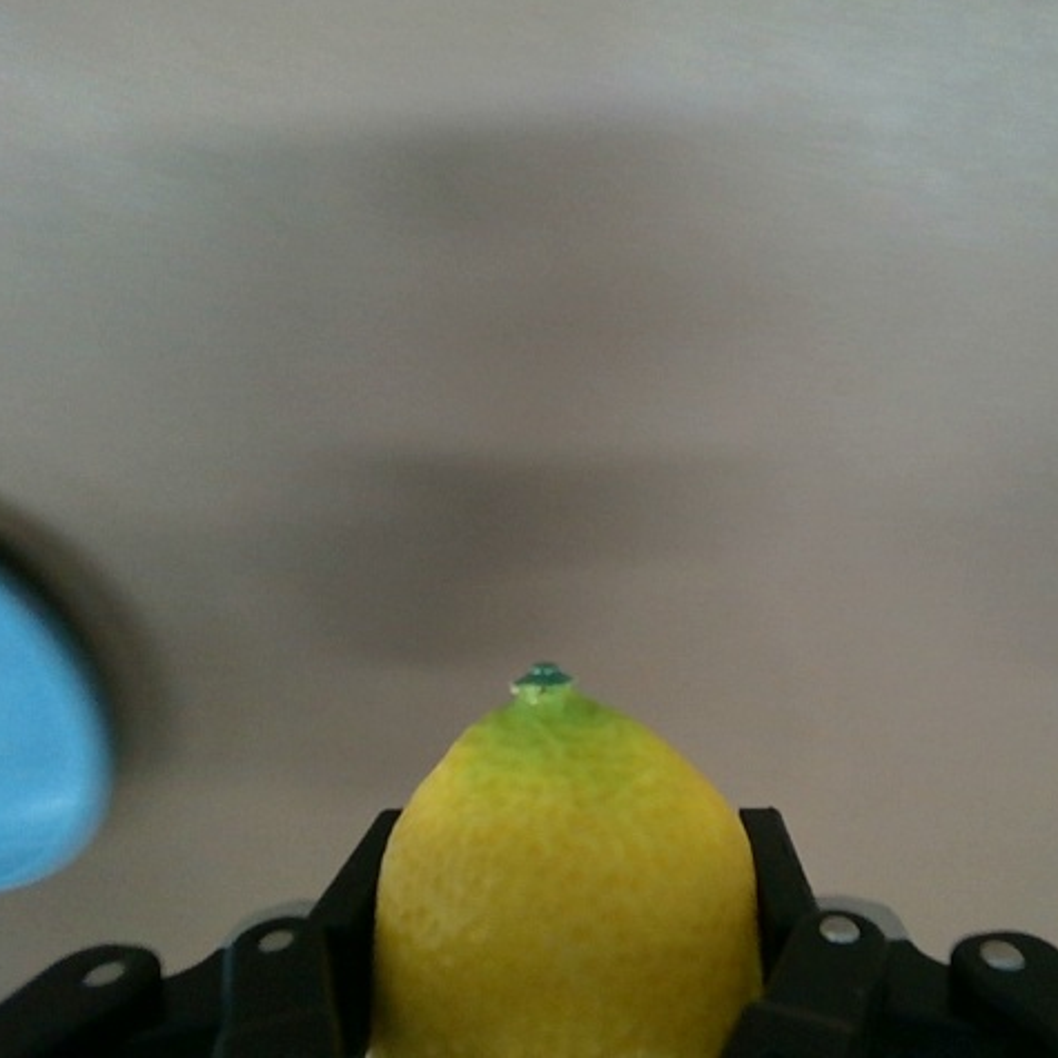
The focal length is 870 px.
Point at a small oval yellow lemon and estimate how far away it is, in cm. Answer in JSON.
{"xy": [566, 912], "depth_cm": 11.2}
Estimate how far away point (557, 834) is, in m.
0.12
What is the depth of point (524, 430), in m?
0.29
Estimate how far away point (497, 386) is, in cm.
28.9
